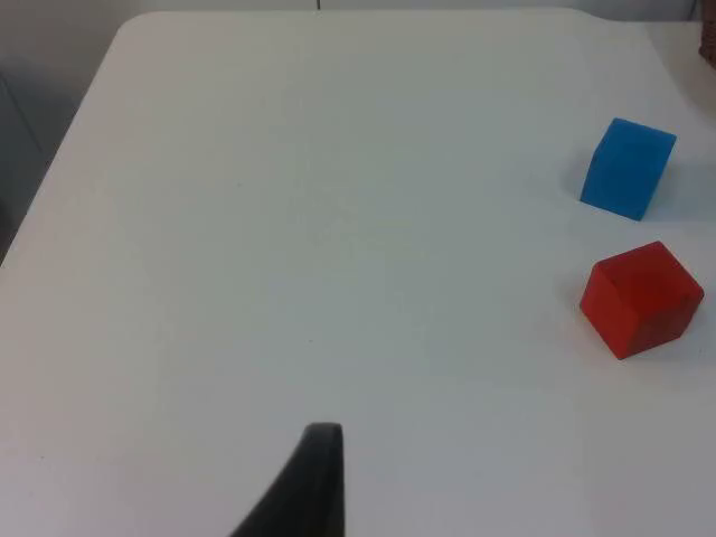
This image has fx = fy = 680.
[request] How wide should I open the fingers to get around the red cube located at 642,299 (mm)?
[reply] That'd be about 66 millimetres.
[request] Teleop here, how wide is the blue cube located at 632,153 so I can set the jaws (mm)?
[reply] 48 millimetres
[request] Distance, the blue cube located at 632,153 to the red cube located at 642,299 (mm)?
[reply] Somewhere around 140 millimetres.
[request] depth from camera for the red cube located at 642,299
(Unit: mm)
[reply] Estimated at 427 millimetres.
